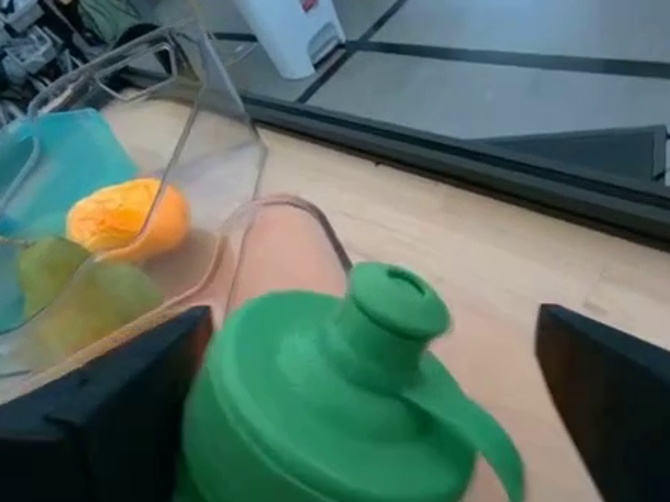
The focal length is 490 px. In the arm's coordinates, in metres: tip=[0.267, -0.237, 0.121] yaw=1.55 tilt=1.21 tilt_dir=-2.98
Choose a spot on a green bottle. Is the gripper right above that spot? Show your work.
Green bottle: at (338, 392)
Where the gripper would land: (488, 497)
Error right in the image ≈ 0.001 m
Error up in the image ≈ -0.028 m, after correcting for the viewing angle (in raw pixels, the point is above the landing spot)
Image right, in the arm's axes = (cos(yaw), sin(yaw)) = (cos(1.55), sin(1.55)) = (0.021, 1.000)
Image up, in the arm's axes = (-sin(yaw), cos(yaw)) = (-1.000, 0.021)
Move = error right × image right + error up × image up = 0.001 × (0.021, 1.000) + (-0.028) × (-1.000, 0.021) = (0.028, 0.000) m
Target = tip + move = (0.267, -0.237) + (0.028, 0.000) = (0.295, -0.237) m
Distance to move = √(0.028² + 0.000²) = 0.028 m
Lined up (within 0.02 m)? 0.028 ≥ 0.02, so no
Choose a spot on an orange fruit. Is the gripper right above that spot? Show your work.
Orange fruit: at (123, 216)
Where the gripper would land: (488, 497)
Error right in the image ≈ -0.187 m
Error up in the image ≈ 0.183 m
Image right, in the arm's axes = (cos(yaw), sin(yaw)) = (cos(1.55), sin(1.55)) = (0.021, 1.000)
Image up, in the arm's axes = (-sin(yaw), cos(yaw)) = (-1.000, 0.021)
Move = error right × image right + error up × image up = -0.187 × (0.021, 1.000) + 0.183 × (-1.000, 0.021) = (-0.187, -0.183) m
Target = tip + move = (0.267, -0.237) + (-0.187, -0.183) = (0.080, -0.420) m
Distance to move = √((-0.187)² + (-0.183)²) = 0.262 m
Lined up (within 0.02 m)? 0.262 ≥ 0.02, so no
